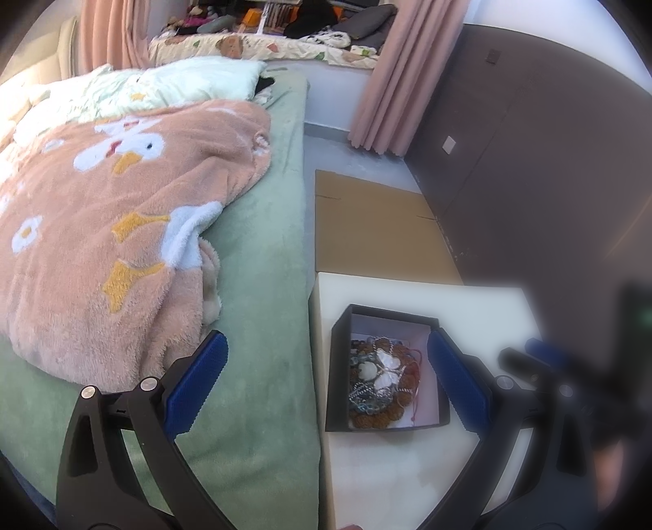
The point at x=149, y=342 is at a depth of 171 millimeters.
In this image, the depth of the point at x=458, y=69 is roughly 1029 millimeters.
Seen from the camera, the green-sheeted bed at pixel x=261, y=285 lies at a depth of 290 millimeters.
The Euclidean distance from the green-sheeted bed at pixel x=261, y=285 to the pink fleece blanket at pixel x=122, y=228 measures 173 millimeters.
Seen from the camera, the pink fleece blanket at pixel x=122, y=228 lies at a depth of 185 millimeters.
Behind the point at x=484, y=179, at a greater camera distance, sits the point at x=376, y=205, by 305 millimeters.
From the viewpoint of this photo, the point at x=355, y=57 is 1158 millimeters away.
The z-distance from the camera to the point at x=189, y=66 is 530 millimeters.
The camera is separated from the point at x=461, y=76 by 1016 millimeters.
